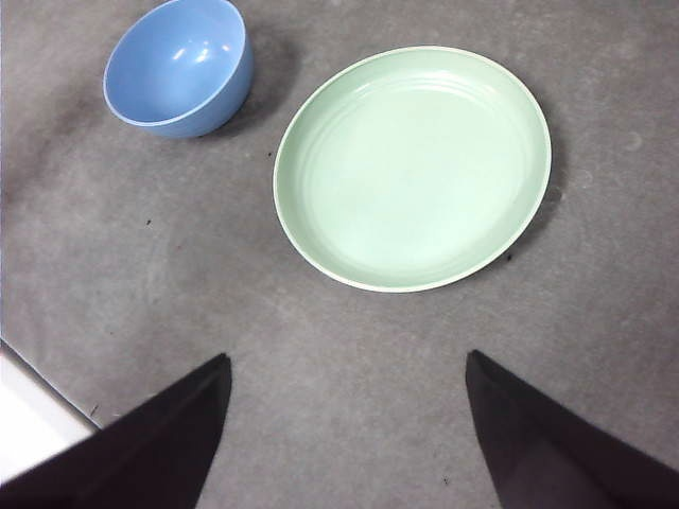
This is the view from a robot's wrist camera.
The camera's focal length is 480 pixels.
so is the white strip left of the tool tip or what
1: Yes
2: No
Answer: 1
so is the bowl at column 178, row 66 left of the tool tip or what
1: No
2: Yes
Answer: 2
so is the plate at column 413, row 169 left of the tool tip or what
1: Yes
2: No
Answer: 2
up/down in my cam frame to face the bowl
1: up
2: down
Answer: 1
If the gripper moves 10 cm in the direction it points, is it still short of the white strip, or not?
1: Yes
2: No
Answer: 1
